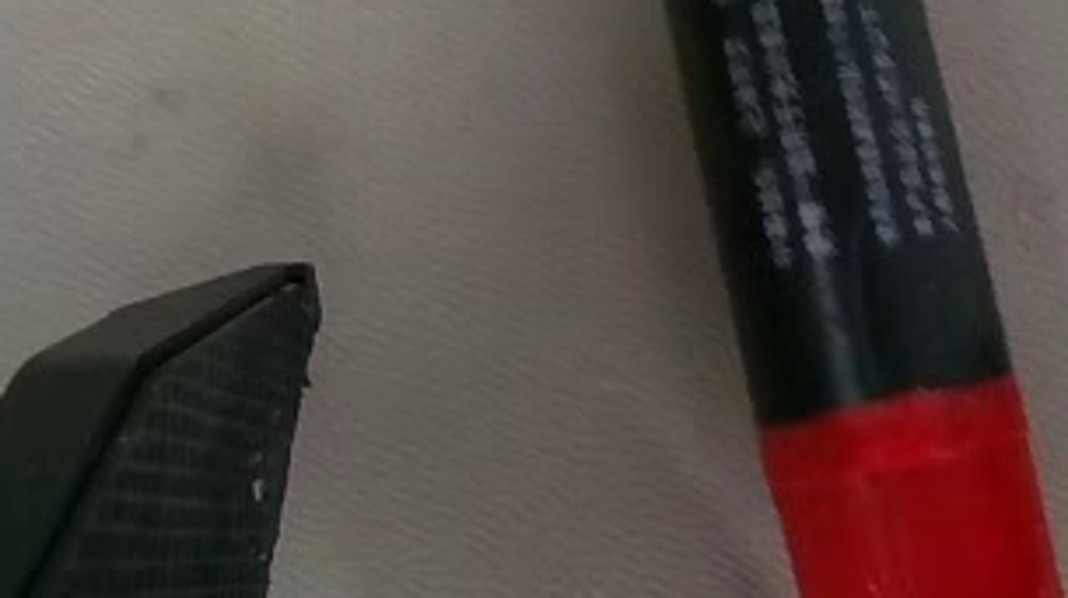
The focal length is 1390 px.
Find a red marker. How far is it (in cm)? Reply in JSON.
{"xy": [800, 71], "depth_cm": 9.1}
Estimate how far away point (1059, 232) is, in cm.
10.6
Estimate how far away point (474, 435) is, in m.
0.10
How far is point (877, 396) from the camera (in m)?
0.09
